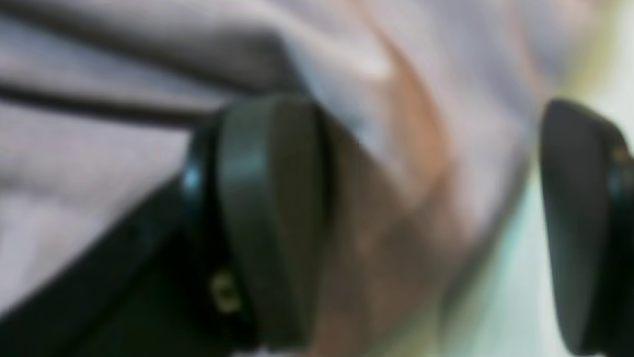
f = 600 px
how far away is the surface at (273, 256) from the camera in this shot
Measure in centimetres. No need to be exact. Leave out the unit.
8

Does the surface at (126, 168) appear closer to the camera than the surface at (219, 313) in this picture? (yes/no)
no

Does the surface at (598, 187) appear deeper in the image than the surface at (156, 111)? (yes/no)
no

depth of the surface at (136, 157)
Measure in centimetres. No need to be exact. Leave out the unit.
12

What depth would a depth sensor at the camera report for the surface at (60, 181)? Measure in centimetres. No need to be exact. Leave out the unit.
12

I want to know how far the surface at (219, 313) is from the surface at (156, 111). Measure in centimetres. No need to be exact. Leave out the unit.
5

